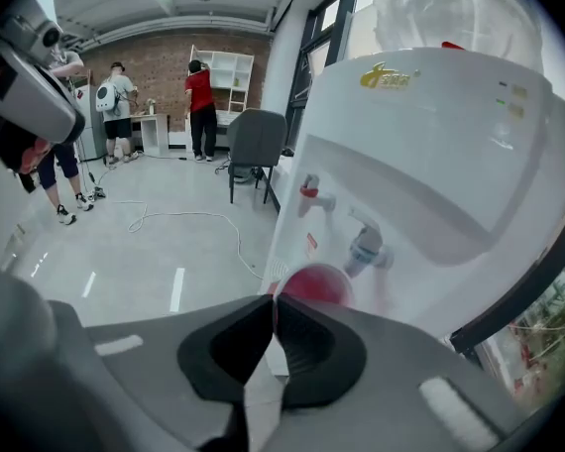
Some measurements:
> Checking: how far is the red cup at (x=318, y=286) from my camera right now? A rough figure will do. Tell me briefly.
I'd say 124mm.
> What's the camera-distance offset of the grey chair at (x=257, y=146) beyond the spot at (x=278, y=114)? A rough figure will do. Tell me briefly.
Around 142mm, I think.
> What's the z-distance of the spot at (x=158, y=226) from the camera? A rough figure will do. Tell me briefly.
It's about 903mm away.
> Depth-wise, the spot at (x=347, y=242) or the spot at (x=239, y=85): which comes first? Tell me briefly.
It looks like the spot at (x=347, y=242) is nearer.
